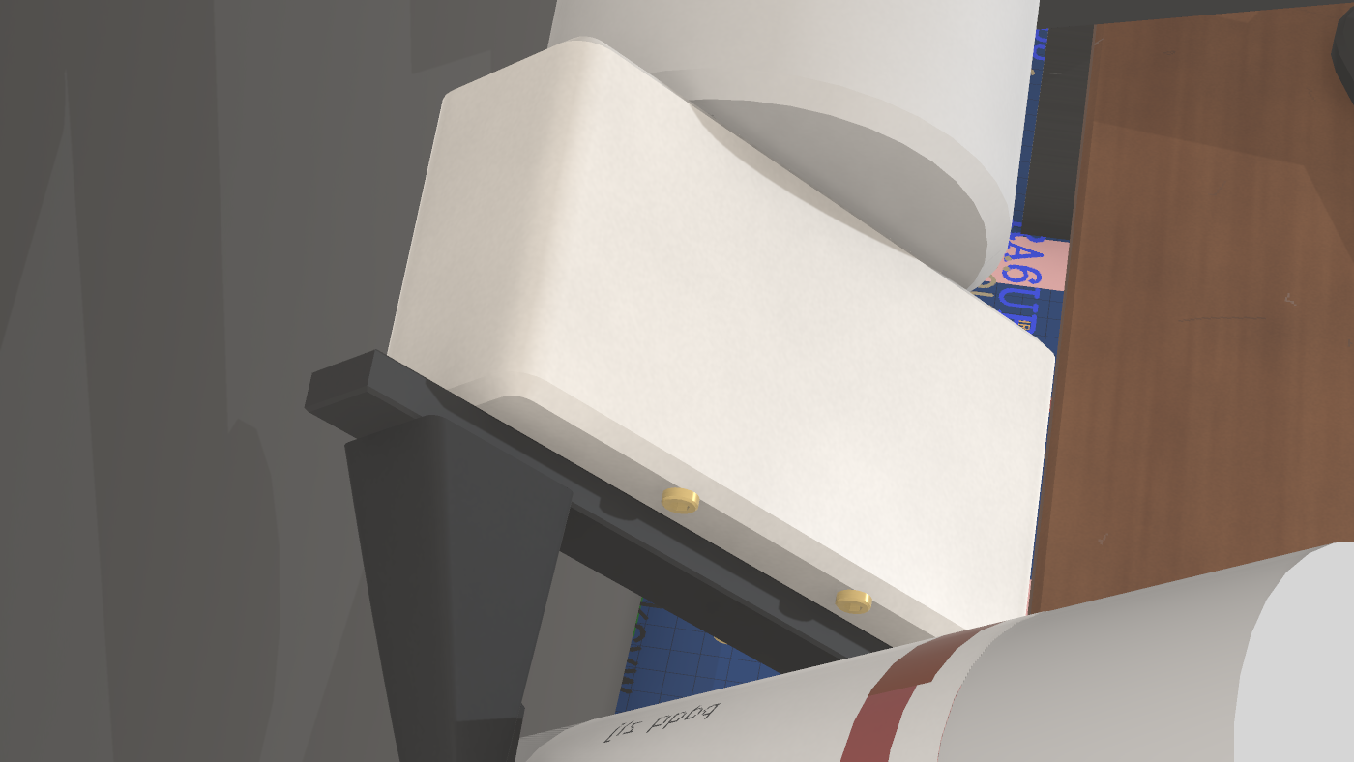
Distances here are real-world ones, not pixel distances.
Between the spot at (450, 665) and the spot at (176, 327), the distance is 0.237 m.
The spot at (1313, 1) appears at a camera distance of 0.836 m.
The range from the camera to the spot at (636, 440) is 0.437 m.
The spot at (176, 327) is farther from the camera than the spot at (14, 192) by 0.115 m.
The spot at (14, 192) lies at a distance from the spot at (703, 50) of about 0.124 m.
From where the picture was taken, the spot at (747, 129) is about 0.466 m away.
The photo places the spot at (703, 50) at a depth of 0.461 m.
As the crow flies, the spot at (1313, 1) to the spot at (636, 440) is 0.443 m.
